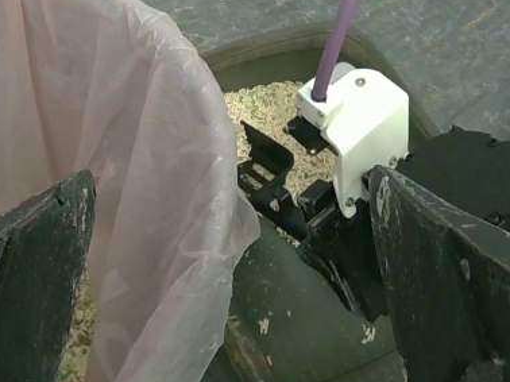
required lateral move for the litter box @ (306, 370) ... Right
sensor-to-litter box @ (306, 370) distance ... 40.9 cm
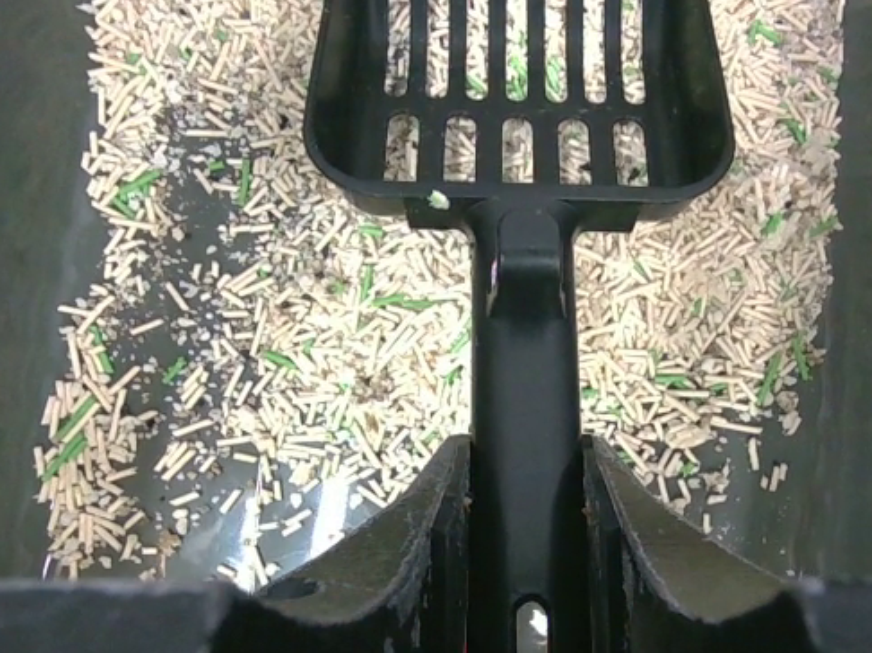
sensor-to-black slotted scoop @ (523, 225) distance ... 15.5 cm
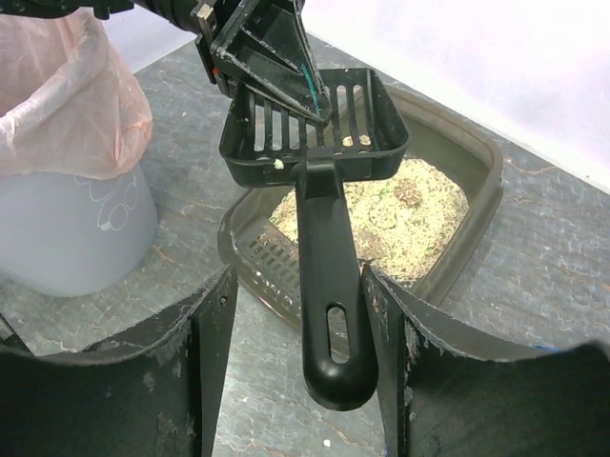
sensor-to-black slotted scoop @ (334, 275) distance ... 13.8 cm
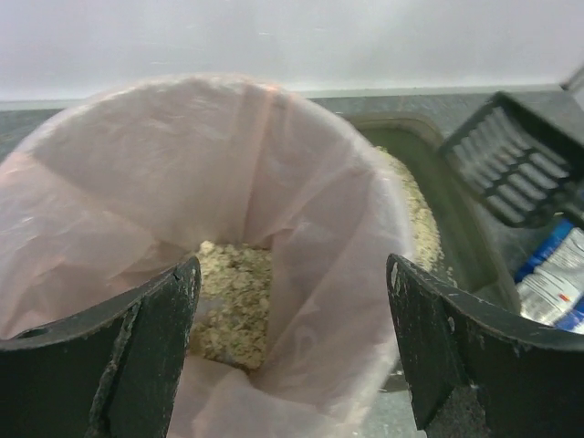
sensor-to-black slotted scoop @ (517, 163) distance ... 34.0 cm
